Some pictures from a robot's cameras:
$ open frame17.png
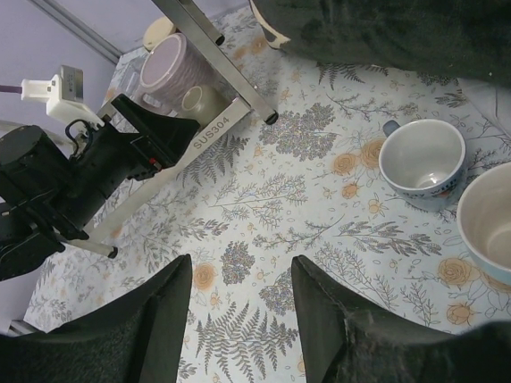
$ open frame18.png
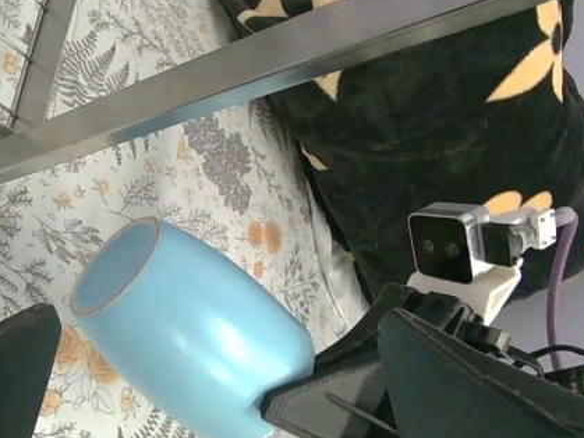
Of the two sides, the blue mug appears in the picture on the left.
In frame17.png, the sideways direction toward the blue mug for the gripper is right.
